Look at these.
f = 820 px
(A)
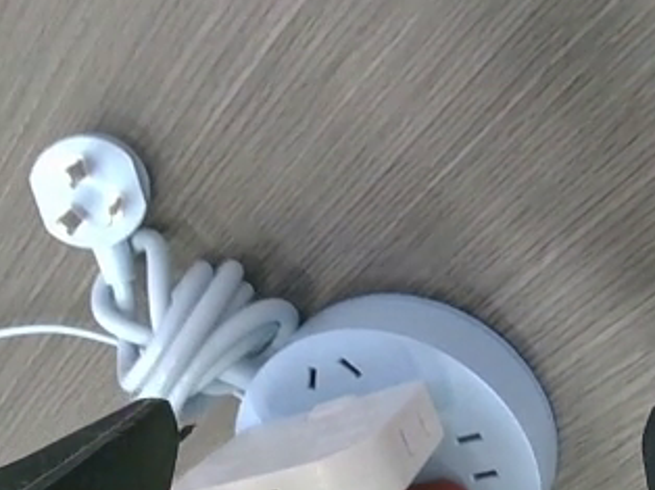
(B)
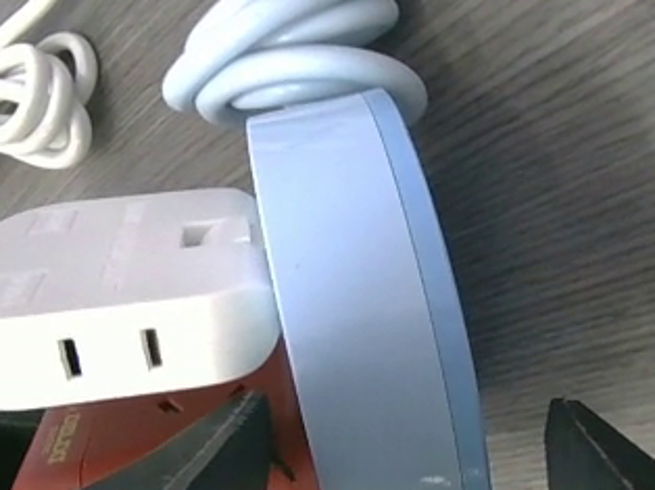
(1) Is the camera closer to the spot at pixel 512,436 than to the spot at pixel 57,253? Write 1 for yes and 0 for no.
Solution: 0
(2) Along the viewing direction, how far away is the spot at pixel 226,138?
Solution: ~268mm
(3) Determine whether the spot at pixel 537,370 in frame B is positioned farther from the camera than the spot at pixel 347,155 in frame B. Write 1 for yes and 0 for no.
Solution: 1
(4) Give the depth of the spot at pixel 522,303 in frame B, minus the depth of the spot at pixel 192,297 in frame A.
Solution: -70mm
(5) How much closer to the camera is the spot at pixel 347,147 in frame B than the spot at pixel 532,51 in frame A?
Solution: 79mm
